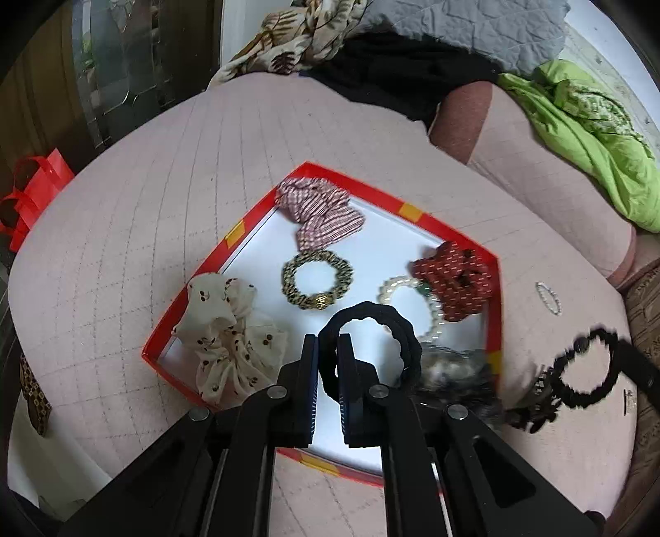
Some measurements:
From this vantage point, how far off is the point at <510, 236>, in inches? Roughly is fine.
14in
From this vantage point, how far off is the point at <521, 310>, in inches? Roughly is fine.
11in
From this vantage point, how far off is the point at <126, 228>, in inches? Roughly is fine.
9in
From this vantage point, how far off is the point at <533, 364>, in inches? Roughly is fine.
9in
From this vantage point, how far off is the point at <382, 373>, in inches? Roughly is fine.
7in
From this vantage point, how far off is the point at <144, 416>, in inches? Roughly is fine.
5in
